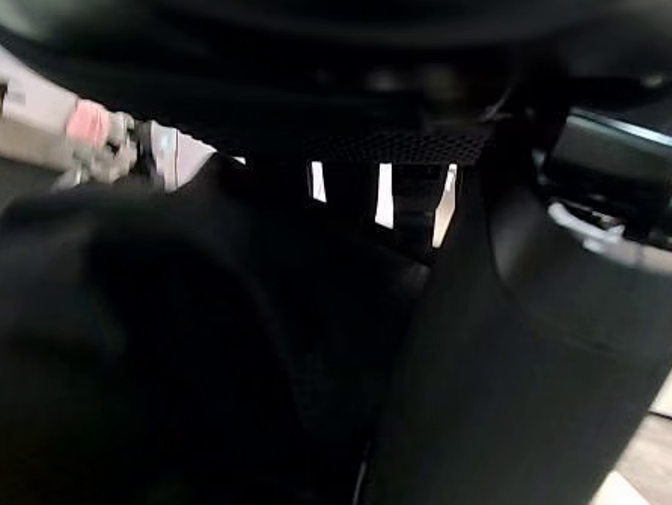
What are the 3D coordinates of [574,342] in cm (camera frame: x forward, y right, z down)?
(5.7, 3.2, 1.2)

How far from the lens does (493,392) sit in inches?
2.59

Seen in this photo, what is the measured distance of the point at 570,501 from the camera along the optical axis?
0.246 feet

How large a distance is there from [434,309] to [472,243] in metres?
0.01

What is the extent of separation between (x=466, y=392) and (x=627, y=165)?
1.56 inches

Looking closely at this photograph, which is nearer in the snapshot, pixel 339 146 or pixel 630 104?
pixel 630 104

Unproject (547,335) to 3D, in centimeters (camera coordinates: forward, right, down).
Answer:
(5.8, 2.8, 1.1)

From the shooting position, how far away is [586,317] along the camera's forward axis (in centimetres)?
5.6

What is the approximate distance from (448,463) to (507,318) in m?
0.03

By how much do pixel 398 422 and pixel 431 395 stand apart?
12 mm

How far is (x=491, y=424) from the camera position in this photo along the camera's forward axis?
6.8 centimetres

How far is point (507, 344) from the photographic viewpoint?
0.202ft

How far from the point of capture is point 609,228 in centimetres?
5.6

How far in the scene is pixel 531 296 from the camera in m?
0.06

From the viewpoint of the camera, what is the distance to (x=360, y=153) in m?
0.08

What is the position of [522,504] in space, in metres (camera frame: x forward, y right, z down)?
(0.075, 0.032, 0.043)

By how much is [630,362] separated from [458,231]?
3.0cm

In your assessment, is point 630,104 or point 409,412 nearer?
point 630,104

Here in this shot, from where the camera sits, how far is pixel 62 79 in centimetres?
6.5

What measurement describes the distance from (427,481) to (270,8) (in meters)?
0.07
